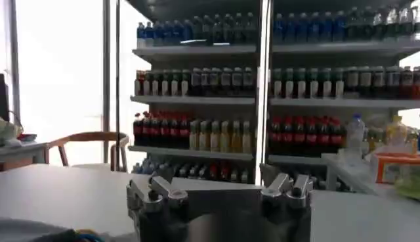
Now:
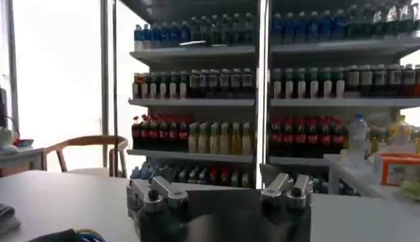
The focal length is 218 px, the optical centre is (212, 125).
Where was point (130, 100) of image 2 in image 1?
[132, 97]
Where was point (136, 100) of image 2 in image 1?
[138, 97]
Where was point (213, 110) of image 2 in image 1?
[214, 109]
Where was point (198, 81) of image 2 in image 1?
[200, 80]
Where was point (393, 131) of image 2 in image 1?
[390, 131]
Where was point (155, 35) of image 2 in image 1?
[157, 33]
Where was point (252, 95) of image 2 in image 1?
[253, 94]
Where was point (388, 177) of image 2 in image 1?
[383, 175]
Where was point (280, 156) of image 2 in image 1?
[279, 154]
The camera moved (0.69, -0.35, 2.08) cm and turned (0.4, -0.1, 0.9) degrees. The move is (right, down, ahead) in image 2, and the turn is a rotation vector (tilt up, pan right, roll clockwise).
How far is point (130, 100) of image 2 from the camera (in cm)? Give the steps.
Same point in image 1: (132, 97)
Lens distortion: small
Corrected for the turn = (132, 97) rotated by (-0.4, 0.1, -0.9) degrees = (132, 100)
Parallax in x = 132 - 130 = 2 px, too small to triangulate
Estimated depth ≈ 156.6 cm
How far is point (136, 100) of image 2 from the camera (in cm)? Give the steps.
Same point in image 1: (138, 97)
Lens distortion: small
Corrected for the turn = (138, 97) rotated by (-0.4, 0.1, -0.9) degrees = (138, 100)
Parallax in x = 138 - 136 = 2 px, too small to triangulate
Estimated depth ≈ 153.6 cm
